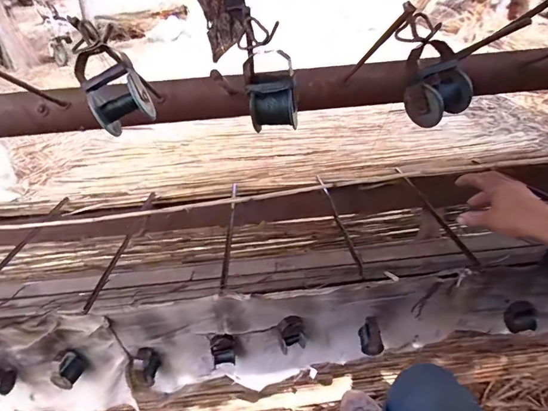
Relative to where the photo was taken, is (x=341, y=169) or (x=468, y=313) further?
(x=341, y=169)

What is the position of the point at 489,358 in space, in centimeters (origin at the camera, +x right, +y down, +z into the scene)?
(73.1, 52.0, 124.9)

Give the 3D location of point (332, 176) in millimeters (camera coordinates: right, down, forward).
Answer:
(433, -215, 2735)

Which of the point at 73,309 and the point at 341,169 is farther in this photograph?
the point at 341,169

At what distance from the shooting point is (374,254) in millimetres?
696

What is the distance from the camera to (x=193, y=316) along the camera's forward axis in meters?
0.71

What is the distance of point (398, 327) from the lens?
0.86 m

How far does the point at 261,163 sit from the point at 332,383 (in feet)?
5.41

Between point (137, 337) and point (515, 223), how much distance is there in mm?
685

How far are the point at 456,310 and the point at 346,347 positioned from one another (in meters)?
0.27

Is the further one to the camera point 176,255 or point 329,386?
point 329,386

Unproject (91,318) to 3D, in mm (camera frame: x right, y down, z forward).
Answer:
(-343, 211, 690)

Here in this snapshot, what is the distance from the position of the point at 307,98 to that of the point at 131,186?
1973 millimetres

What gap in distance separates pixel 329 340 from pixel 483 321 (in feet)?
1.29

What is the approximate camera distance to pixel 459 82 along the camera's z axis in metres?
0.36

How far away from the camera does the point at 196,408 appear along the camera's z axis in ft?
3.79

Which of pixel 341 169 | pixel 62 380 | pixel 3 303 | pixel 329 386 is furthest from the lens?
pixel 341 169

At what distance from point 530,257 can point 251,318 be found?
1.806 ft

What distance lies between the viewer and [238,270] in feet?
2.22

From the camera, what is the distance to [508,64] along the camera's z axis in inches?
26.45

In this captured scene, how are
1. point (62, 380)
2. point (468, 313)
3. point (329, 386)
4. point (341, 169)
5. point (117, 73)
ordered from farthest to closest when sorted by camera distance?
point (341, 169)
point (329, 386)
point (468, 313)
point (62, 380)
point (117, 73)

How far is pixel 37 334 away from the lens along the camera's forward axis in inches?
27.85

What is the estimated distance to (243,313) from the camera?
705 millimetres
